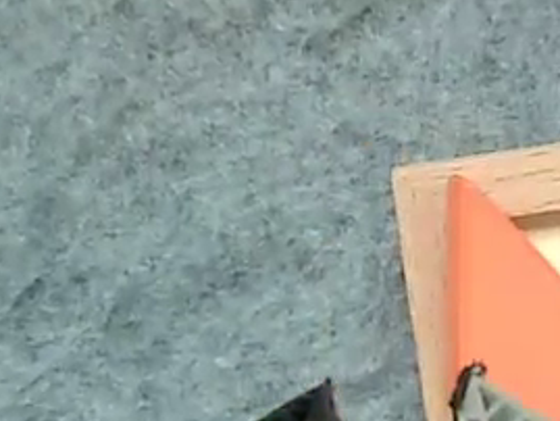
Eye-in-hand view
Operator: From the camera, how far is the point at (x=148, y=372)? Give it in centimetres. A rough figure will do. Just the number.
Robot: 16
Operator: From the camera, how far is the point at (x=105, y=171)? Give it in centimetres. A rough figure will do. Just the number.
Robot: 16
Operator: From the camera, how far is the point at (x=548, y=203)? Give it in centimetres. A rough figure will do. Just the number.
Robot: 14
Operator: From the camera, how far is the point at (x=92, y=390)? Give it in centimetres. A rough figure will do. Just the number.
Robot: 16
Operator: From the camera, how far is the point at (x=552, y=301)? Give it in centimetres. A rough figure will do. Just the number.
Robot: 14
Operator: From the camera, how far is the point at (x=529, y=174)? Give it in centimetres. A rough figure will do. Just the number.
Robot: 14
